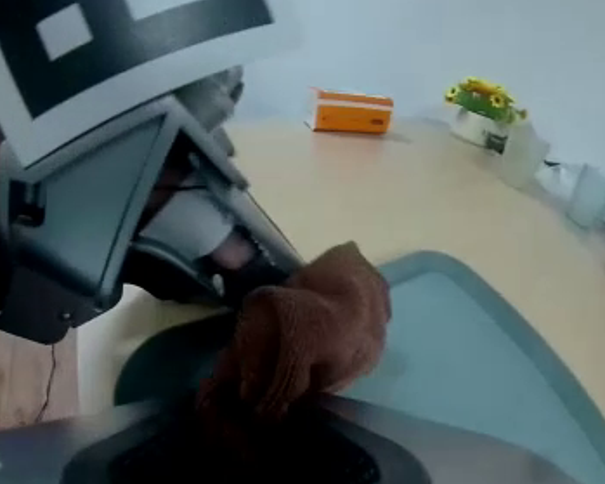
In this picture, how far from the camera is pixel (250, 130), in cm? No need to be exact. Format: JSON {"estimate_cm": 45}
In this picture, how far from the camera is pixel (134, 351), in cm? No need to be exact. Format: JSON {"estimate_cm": 11}
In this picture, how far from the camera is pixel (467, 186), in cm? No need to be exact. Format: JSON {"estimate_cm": 38}
